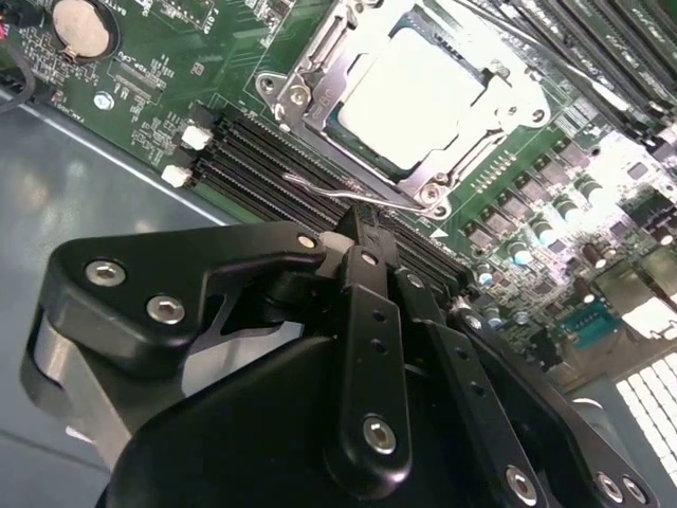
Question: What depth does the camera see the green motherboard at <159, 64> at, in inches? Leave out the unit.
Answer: 6.5

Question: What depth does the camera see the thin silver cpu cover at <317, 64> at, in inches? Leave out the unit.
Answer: 6.1

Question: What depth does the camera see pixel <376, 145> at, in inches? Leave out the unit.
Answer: 6.7

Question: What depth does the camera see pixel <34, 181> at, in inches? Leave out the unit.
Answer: 6.9

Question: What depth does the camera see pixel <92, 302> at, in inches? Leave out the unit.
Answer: 2.5

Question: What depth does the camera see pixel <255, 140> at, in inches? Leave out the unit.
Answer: 6.9

